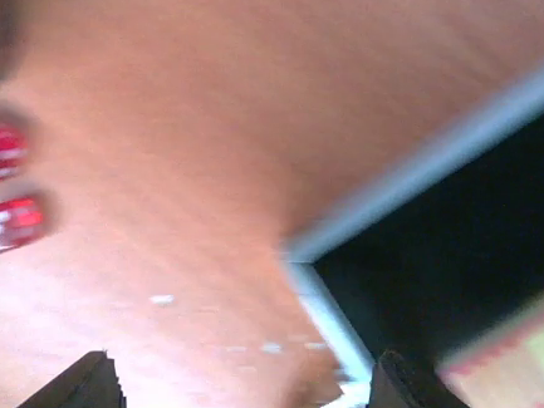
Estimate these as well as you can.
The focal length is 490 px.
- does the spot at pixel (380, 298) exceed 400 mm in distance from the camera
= no
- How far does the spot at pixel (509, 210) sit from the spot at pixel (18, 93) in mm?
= 168
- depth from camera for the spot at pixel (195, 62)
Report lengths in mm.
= 162
